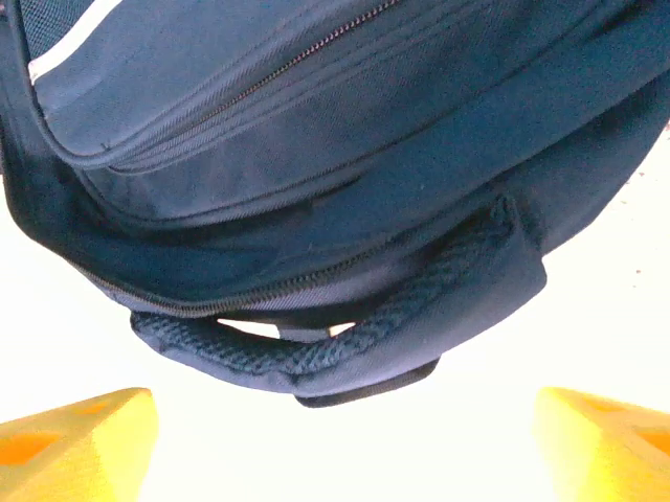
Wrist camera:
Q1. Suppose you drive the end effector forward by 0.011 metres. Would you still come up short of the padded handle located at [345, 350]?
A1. yes

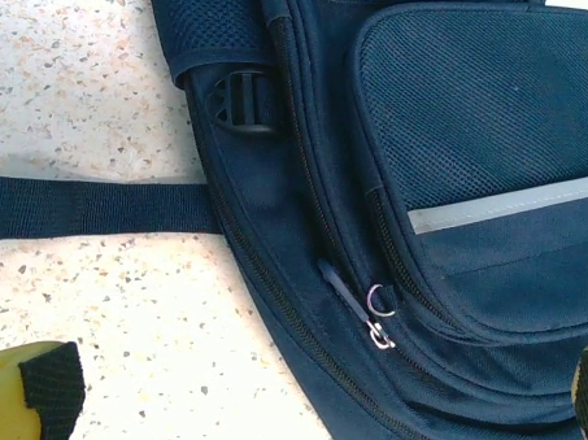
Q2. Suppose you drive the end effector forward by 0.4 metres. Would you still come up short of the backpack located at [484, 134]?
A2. no

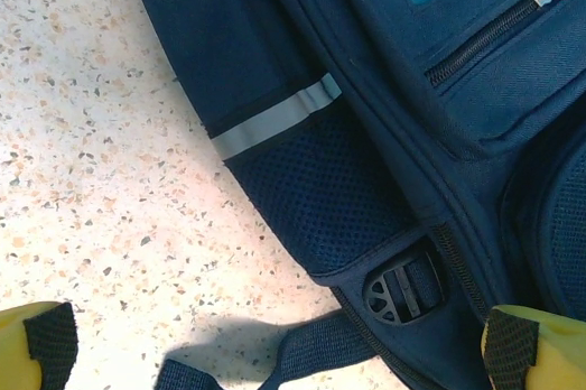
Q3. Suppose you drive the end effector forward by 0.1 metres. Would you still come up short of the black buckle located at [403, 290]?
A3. no

